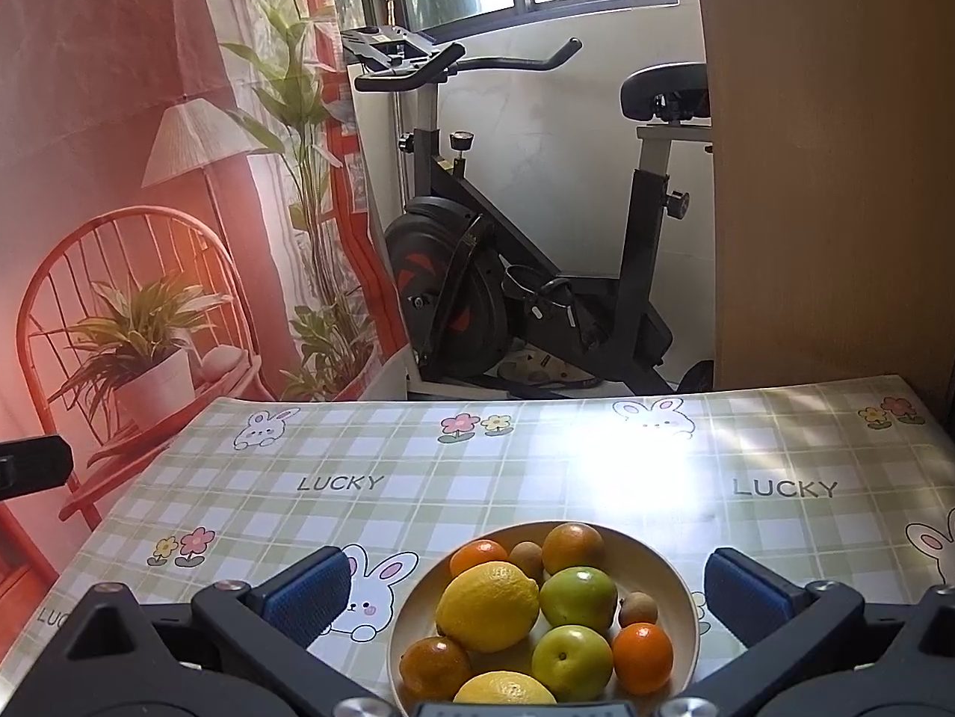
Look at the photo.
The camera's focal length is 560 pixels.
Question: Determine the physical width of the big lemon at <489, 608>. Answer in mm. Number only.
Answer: 57

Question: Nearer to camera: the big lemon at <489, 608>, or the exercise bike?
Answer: big lemon

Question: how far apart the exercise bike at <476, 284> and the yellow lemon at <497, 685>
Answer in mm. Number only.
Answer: 1124

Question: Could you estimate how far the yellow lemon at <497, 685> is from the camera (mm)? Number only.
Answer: 274

